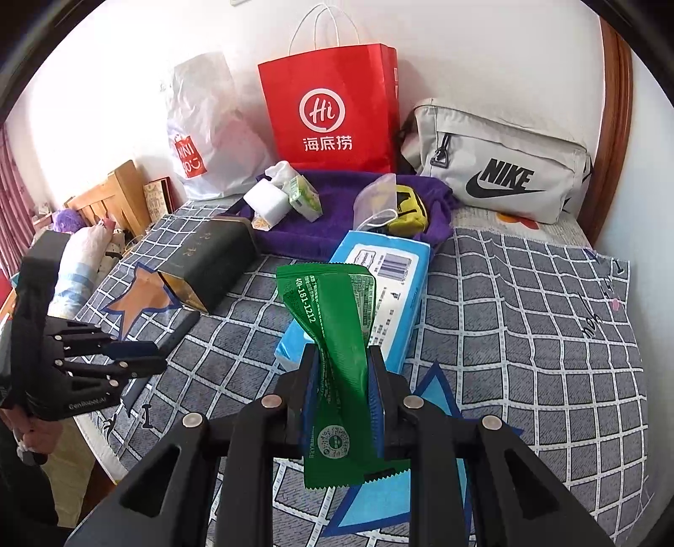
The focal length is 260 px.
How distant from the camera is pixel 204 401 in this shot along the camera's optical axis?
0.685ft

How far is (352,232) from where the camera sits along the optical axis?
26.9 centimetres

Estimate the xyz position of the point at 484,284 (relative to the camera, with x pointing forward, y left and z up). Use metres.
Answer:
(0.265, -0.161, 0.002)

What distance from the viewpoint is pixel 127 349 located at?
16.5cm

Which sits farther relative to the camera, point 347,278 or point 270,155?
point 270,155

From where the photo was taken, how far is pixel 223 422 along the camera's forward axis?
0.07 m

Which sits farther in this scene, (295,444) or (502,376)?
(502,376)

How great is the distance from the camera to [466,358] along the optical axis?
8.56 inches

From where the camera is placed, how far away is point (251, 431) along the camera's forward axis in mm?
62

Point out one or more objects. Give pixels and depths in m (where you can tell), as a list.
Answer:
- white block (268, 202): 0.366 m
- purple towel (337, 211): 0.405 m
- green foil sachet (337, 337): 0.116 m
- clear pouch (375, 202)

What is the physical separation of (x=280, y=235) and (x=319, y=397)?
0.26 metres

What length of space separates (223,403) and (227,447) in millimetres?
174

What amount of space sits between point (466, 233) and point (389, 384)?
31.6 cm

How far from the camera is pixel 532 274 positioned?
0.28 m

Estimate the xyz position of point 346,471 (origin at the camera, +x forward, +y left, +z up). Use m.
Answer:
(0.089, -0.002, -0.078)

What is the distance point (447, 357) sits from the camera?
0.732 ft

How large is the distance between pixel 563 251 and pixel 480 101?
326 millimetres
